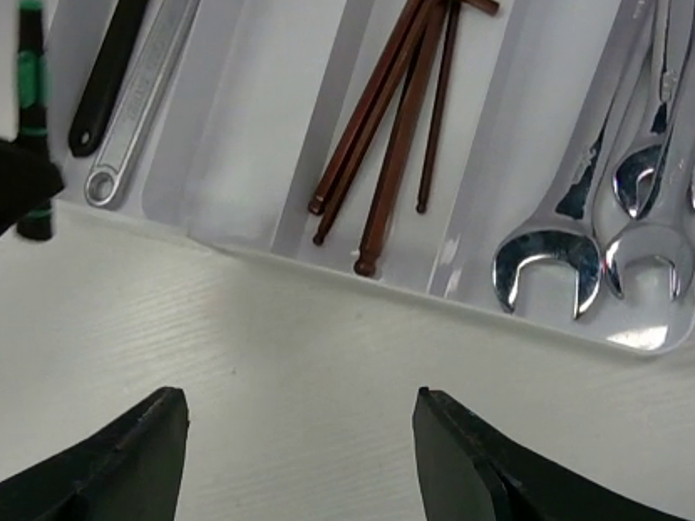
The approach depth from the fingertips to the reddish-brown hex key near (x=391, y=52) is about 9.1 inches.
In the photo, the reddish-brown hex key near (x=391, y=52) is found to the right of the gripper.
